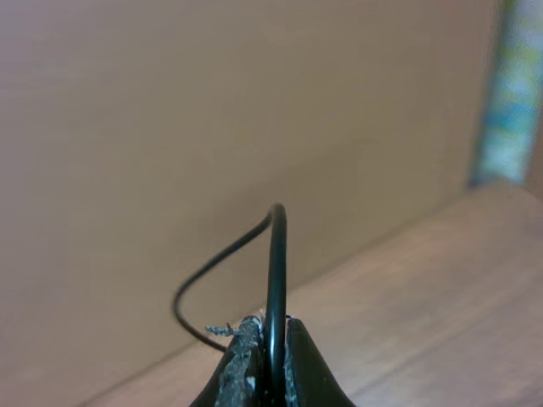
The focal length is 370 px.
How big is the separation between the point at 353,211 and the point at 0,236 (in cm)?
40.6

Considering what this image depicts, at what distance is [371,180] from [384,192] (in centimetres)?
4.0

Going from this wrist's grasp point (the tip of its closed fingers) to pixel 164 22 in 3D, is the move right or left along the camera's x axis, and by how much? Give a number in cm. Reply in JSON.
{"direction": "left", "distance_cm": 8.6}

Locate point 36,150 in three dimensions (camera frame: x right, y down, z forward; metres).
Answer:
(-0.194, -0.043, 0.306)

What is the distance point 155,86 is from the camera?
12.34 inches

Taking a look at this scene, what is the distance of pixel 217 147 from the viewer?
0.37 meters

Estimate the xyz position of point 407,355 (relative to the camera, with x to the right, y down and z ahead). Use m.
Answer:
(0.171, 0.191, 0.455)

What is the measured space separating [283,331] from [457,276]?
0.50 m

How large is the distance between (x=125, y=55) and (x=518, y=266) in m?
0.53

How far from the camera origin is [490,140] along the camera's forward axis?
22.12 inches

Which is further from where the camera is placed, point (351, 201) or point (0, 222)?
point (351, 201)

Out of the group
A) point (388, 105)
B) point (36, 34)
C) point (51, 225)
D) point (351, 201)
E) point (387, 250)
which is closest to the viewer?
point (36, 34)

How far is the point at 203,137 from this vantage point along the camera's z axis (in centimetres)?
35.9

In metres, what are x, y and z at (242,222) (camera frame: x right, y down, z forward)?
(-0.034, 0.022, 0.445)

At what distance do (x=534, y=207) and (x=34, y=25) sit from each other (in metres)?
0.64

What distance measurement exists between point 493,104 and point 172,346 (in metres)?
0.58

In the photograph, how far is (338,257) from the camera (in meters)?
0.57

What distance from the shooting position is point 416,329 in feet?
1.55

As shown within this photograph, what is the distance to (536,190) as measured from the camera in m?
0.55

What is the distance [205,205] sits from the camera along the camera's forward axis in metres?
0.41

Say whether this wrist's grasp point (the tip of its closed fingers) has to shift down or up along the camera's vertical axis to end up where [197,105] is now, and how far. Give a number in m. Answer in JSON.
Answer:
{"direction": "up", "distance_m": 0.124}

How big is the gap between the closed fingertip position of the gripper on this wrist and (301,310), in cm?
46.3

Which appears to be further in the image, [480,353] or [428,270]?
[428,270]

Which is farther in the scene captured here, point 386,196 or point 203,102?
point 386,196

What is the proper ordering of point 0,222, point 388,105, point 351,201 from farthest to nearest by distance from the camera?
point 351,201
point 388,105
point 0,222

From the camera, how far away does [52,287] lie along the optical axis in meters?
0.39

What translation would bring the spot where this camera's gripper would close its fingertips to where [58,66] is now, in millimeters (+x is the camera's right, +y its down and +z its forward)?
(-162, -137, 182)
